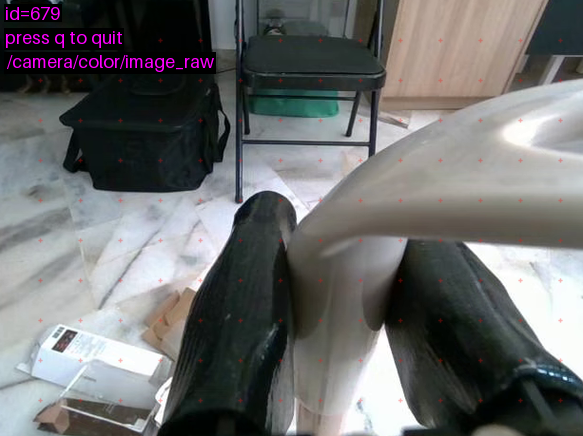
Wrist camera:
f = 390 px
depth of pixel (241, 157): 1.099 m
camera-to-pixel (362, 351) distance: 0.093 m
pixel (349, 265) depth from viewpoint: 0.064 m
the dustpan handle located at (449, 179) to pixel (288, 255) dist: 0.032 m
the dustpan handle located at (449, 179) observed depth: 0.068 m
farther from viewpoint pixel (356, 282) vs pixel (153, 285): pixel (153, 285)
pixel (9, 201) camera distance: 1.091 m
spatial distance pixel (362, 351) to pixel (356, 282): 0.033 m
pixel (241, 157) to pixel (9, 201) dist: 0.682 m
